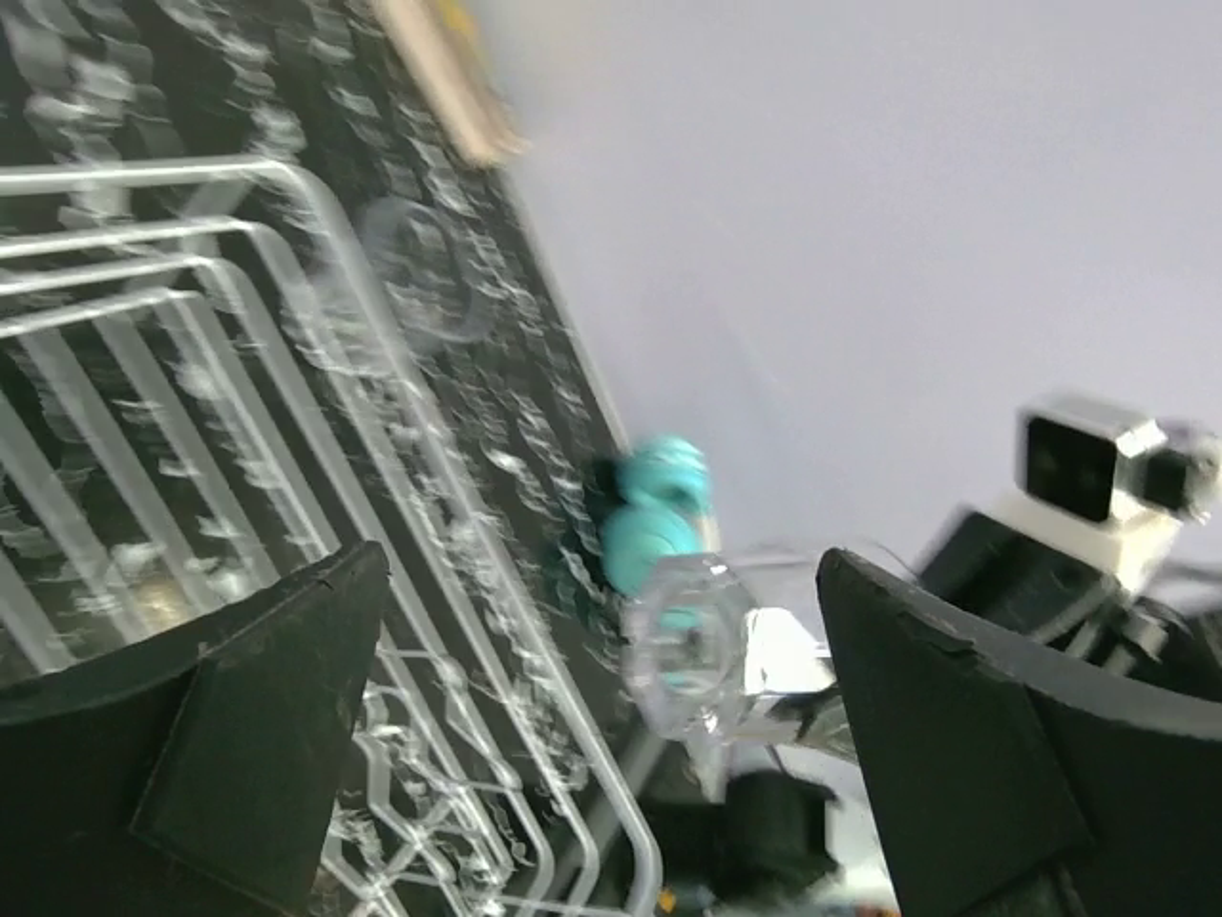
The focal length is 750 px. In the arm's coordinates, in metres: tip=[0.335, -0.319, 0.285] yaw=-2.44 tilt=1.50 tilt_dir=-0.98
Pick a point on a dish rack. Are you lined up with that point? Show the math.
Dish rack: pixel (210, 438)
Where the gripper would land if lowered straight down: (15, 732)
Error right in the picture ≈ 0.028 m
Error up in the picture ≈ 0.149 m
Picture right, in the arm's axes = (cos(yaw), sin(yaw)) = (cos(-2.44), sin(-2.44)) = (-0.764, -0.645)
Picture up, in the arm's axes = (-sin(yaw), cos(yaw)) = (0.645, -0.764)
Move = error right * picture right + error up * picture up = 0.028 * (-0.764, -0.645) + 0.149 * (0.645, -0.764) = (0.075, -0.132) m
Goal = tip + move = (0.335, -0.319) + (0.075, -0.132) = (0.410, -0.451) m
Length of the move = sqrt(0.075^2 + (-0.132)^2) = 0.152 m
Lined up (within 0.02 m)? 0.152 >= 0.02, so no
